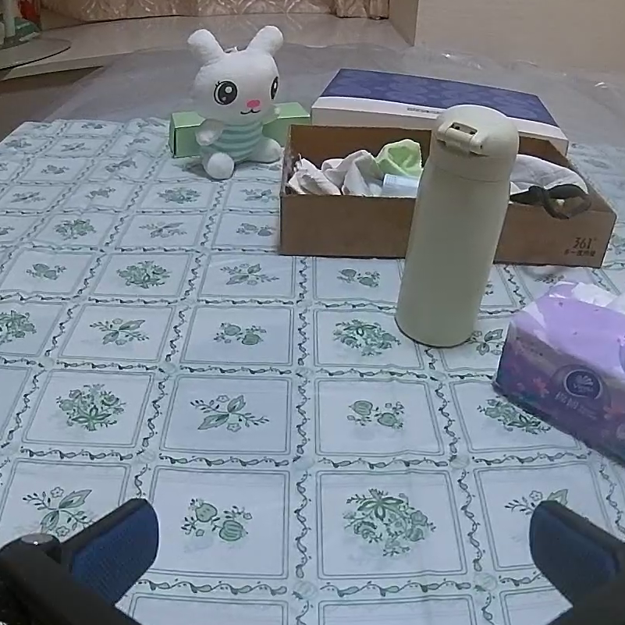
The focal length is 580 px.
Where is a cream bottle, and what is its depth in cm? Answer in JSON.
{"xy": [455, 229], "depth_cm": 39.7}
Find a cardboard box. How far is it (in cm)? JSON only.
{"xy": [346, 225], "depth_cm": 52.5}
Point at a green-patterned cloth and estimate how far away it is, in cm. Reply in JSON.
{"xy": [47, 337], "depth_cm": 42.5}
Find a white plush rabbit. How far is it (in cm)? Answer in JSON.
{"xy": [237, 103], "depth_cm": 62.5}
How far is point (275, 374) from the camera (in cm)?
41.8
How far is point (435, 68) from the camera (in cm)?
117.4
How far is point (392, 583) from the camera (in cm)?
29.9
